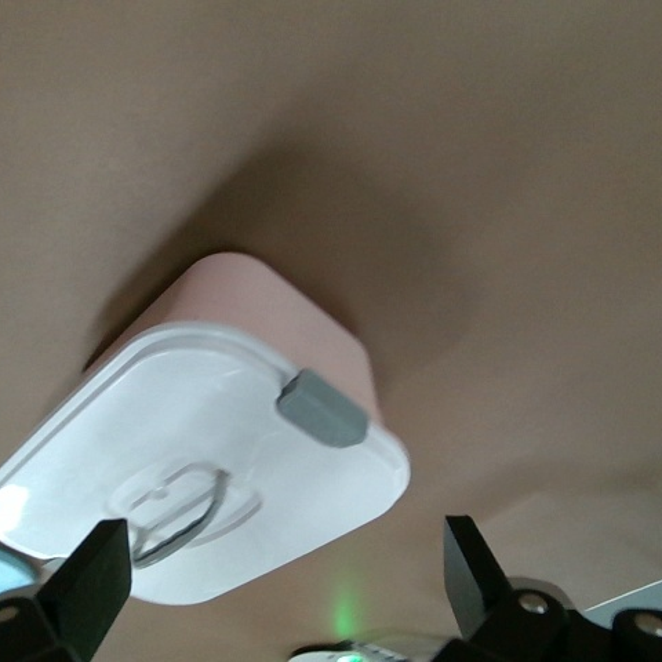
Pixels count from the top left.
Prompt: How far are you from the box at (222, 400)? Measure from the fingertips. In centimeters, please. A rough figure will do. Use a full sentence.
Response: The separation between the fingertips and the box at (222, 400) measures 18 centimeters.

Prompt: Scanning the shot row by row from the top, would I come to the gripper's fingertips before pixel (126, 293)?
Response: No.

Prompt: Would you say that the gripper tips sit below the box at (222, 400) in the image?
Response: Yes.

